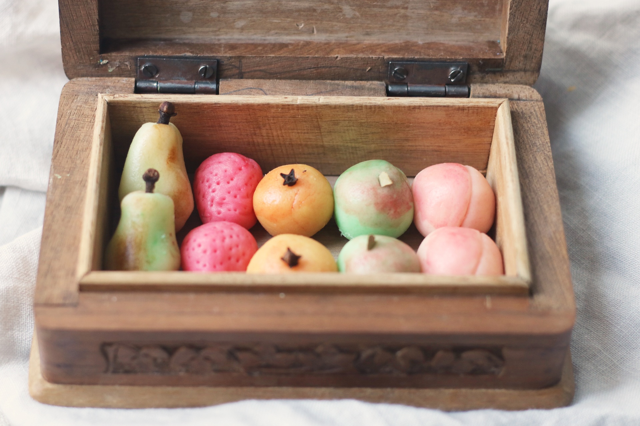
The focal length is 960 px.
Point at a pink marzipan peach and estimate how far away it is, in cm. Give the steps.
Position in the image: (459, 253)
Opposite edges: (418, 248), (502, 257)
Size in pixels = √((502 - 418)² + (257 - 248)²) = 84 px
True size ≈ 3.1 cm
Distance = focal length × true size / size in pixels = 960 × 3.1 / 84 = 35.4 cm
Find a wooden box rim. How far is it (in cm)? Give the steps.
Position in the image: (313, 282)
Opposite edges: (83, 218), (521, 215)
Size in pixels = √((521 - 83)² + (218 - 215)²) = 438 px
True size ≈ 15.1 cm
Distance = focal length × true size / size in pixels = 960 × 15.1 / 438 = 33.1 cm
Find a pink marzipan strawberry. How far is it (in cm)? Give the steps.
Position in the image: (226, 188)
Opposite edges: (226, 220), (228, 152)
Size in pixels = √((228 - 226)² + (220 - 152)²) = 68 px
True size ≈ 2.7 cm
Distance = focal length × true size / size in pixels = 960 × 2.7 / 68 = 38.1 cm
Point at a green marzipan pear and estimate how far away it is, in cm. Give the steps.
Position in the image: (161, 159)
Opposite edges: (160, 105), (176, 230)
Size in pixels = √((176 - 160)² + (230 - 105)²) = 126 px
True size ≈ 4.9 cm
Distance = focal length × true size / size in pixels = 960 × 4.9 / 126 = 37.3 cm
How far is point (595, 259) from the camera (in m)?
0.411
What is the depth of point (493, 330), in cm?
32.4
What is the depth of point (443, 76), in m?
0.398
